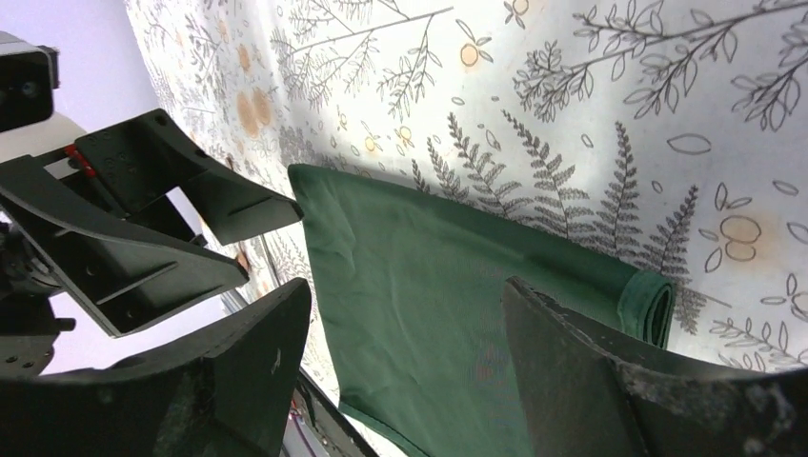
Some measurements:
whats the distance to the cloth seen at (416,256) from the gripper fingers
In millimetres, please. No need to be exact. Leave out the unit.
82

